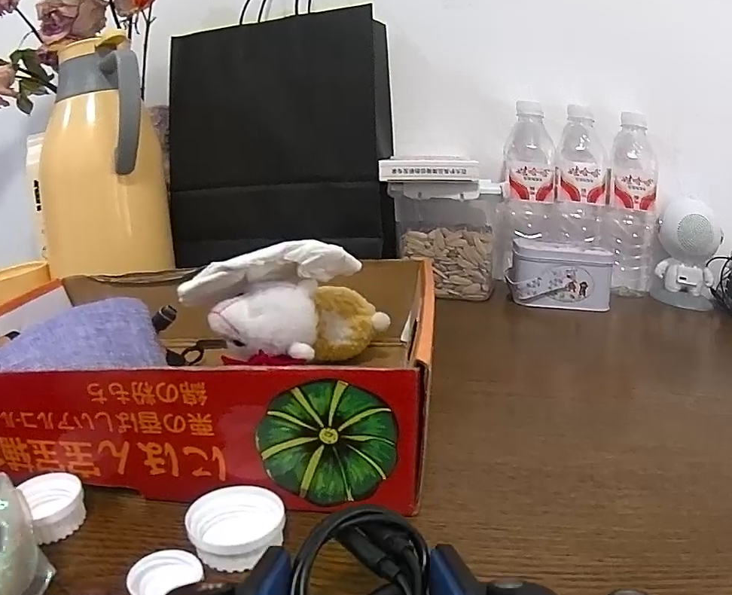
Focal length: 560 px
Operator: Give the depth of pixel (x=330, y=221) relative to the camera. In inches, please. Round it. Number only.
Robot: 24
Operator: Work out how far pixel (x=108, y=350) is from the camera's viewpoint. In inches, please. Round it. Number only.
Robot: 12
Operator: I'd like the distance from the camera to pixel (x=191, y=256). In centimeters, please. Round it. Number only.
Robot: 65
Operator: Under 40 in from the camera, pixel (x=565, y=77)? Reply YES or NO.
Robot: YES
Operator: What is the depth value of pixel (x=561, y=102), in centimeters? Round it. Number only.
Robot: 64
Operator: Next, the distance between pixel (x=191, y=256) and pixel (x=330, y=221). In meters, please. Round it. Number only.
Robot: 0.18
